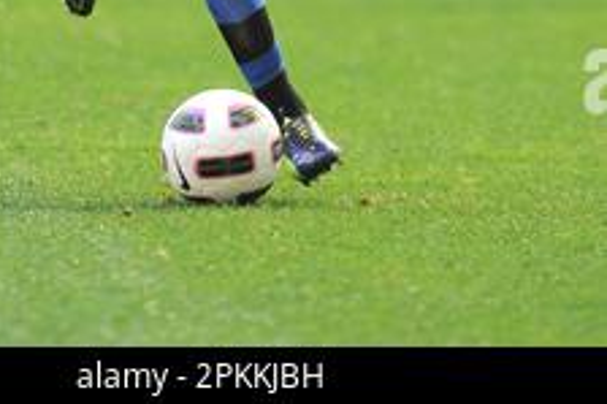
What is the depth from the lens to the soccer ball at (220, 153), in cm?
1342.2
